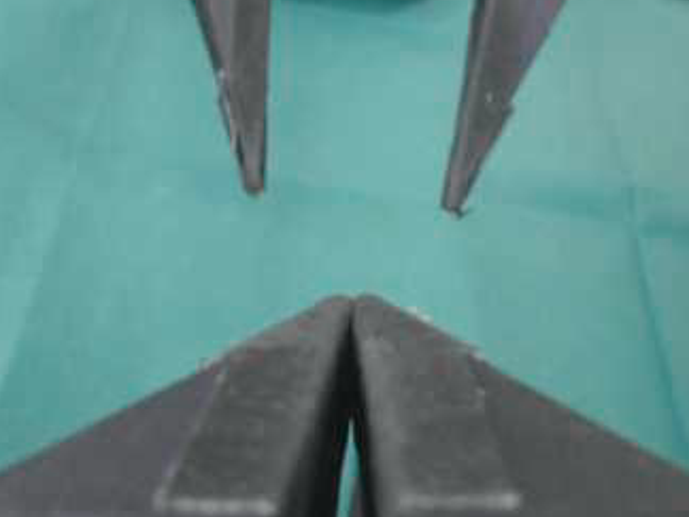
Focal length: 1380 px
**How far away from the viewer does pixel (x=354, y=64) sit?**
69.8 centimeters

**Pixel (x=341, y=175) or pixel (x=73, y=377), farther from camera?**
Pixel (x=341, y=175)

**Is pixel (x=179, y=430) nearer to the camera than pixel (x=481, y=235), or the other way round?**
Pixel (x=179, y=430)

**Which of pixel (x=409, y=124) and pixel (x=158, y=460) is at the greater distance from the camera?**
Pixel (x=409, y=124)

